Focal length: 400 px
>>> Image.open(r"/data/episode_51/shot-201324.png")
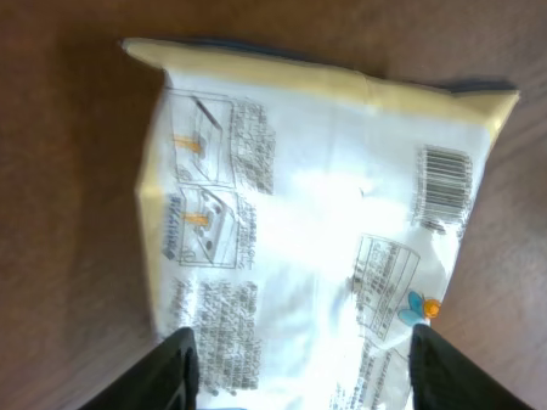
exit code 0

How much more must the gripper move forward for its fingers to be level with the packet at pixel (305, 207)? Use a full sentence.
In the pointing direction, the distance still to close between the jaws and the packet at pixel (305, 207) is 4.4 cm.

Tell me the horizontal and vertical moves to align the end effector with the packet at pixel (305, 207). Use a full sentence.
To point right at the packet at pixel (305, 207), I need to shift 0.1 cm right and 1.6 cm up.

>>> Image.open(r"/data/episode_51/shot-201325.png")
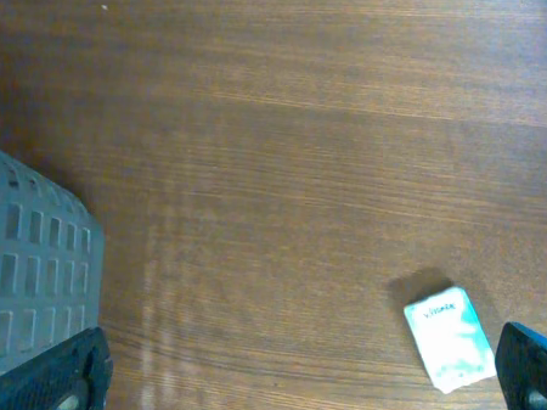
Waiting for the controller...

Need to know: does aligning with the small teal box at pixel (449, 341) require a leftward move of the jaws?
No.

